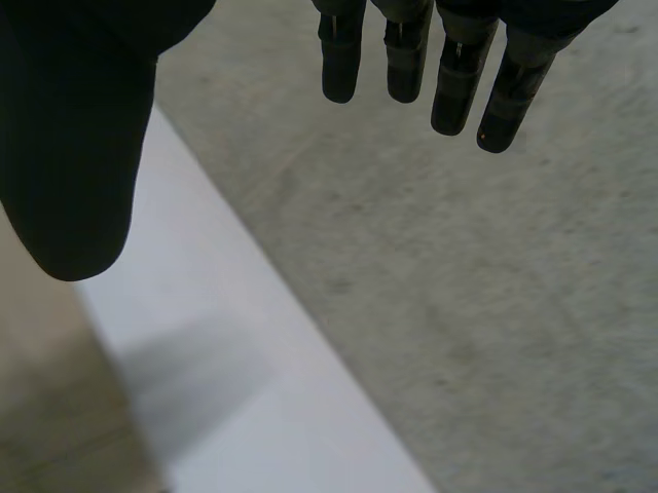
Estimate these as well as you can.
Q: Now determine: the surface at (300, 319) or the surface at (373, 455), which is farther from the camera?
A: the surface at (300, 319)
Q: Is the distance from the camera to the surface at (509, 438) smaller than the distance from the camera to the surface at (254, 205)? (yes/no)
A: yes
Q: distance camera the surface at (656, 172)
A: 49.2 centimeters
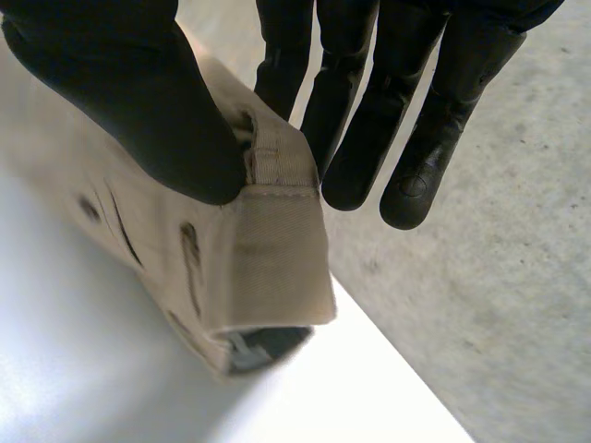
Q: Is the distance from the camera to the surface at (576, 286) smaller than the distance from the camera to the surface at (432, 348)? (yes/no)
A: yes
Q: distance camera the surface at (514, 393)
A: 58.3 centimeters
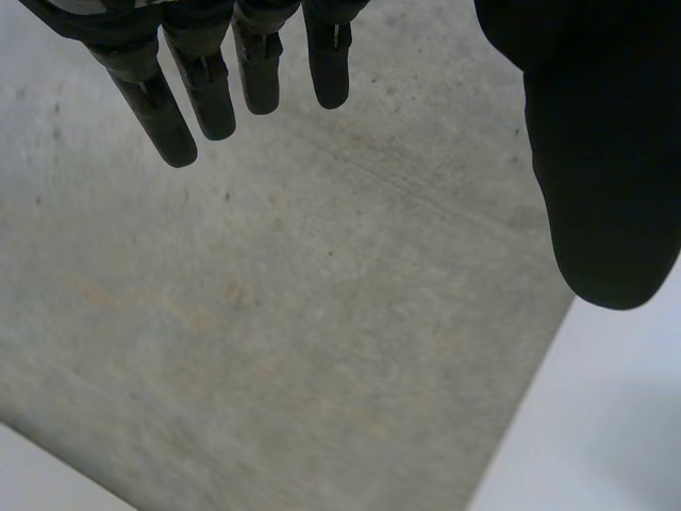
Q: Is the distance from the camera to the surface at (605, 327) smaller than the distance from the camera to the surface at (143, 390)? (yes/no)
A: yes
Q: distance camera the surface at (329, 280)
A: 58.3 centimeters
